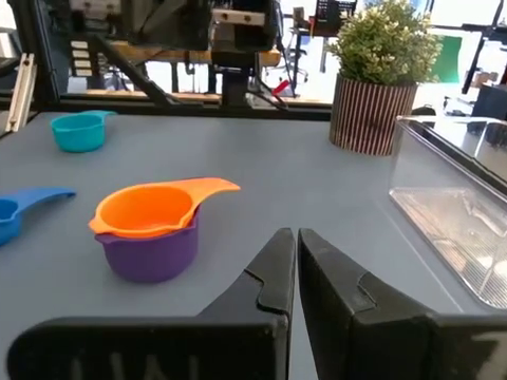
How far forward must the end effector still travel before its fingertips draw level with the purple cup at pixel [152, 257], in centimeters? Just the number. 13.3
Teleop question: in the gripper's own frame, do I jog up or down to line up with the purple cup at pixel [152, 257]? down
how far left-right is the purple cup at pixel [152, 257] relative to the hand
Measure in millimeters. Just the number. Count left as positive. 99
